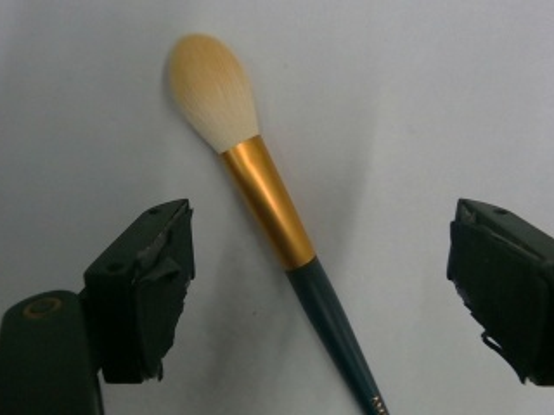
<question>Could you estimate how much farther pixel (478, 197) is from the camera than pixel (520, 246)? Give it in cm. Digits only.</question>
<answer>7.9</answer>
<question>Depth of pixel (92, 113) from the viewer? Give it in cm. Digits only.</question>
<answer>12.2</answer>
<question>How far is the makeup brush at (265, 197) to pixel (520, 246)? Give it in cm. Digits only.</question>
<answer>7.3</answer>
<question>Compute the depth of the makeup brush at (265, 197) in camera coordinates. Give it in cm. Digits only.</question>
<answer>12.4</answer>
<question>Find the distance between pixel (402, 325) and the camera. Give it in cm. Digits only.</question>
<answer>15.0</answer>
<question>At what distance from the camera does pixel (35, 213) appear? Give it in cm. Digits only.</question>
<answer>12.1</answer>
